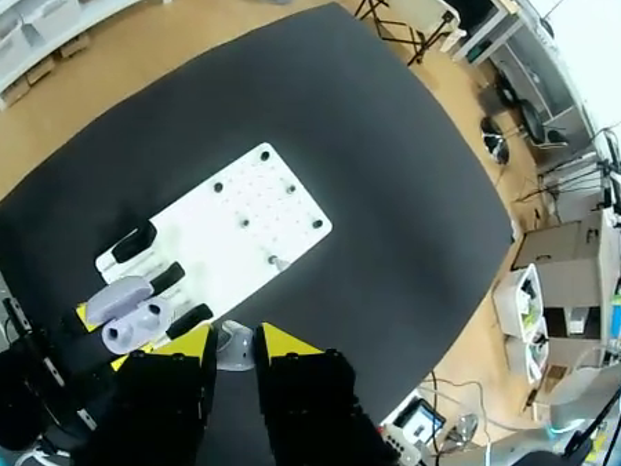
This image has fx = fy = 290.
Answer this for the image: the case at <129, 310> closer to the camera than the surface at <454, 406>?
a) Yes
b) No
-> a)
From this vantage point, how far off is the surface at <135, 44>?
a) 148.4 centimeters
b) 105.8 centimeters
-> b)
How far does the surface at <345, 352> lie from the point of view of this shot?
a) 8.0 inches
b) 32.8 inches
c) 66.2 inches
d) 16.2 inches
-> d)
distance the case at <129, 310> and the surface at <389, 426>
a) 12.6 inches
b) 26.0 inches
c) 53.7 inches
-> b)
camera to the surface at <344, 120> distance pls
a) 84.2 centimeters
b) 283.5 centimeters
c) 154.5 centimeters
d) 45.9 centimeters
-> d)
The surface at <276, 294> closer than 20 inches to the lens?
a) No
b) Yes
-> b)
